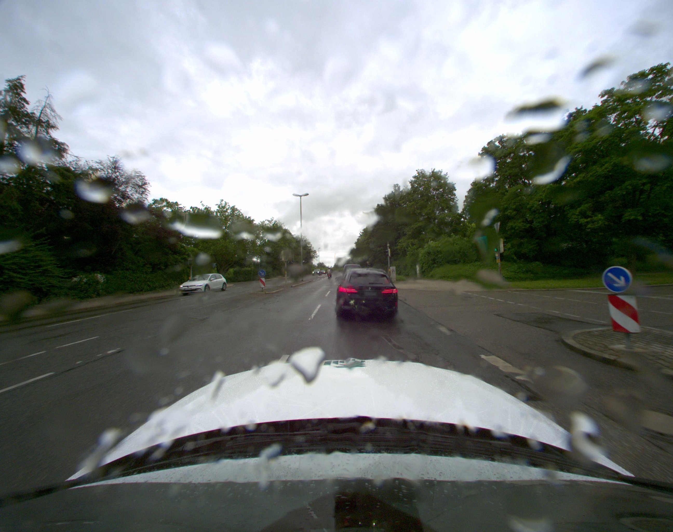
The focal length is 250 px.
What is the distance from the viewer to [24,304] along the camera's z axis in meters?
11.3

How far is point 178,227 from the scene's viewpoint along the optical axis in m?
45.2

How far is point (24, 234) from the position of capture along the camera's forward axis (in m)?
12.3

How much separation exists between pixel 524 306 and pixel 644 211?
15.3 m

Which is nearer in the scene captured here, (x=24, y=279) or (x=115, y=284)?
(x=24, y=279)

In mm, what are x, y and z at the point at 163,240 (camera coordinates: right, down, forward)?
(-14010, -1888, 19820)

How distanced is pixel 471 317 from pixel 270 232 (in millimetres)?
51802

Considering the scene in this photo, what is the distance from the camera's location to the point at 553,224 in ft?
75.9

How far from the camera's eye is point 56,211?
13.4 meters

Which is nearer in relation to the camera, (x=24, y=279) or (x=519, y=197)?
(x=24, y=279)

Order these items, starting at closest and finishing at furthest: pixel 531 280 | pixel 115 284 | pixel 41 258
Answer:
pixel 41 258 → pixel 115 284 → pixel 531 280

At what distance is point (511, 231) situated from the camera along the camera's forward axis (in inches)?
854

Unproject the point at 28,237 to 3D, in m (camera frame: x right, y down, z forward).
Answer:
(-17.20, -1.46, 13.85)

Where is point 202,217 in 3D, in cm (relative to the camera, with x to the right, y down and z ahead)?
(-2748, -919, 5001)

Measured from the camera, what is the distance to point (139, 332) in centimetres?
615

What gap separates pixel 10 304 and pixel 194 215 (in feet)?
135

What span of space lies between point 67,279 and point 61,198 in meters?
4.45

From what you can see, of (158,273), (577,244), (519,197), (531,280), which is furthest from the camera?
(577,244)

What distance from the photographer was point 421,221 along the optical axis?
108ft

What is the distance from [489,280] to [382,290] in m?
17.0

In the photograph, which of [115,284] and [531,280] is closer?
[115,284]

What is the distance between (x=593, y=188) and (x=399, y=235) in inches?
881

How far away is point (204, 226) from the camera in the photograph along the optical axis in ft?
157
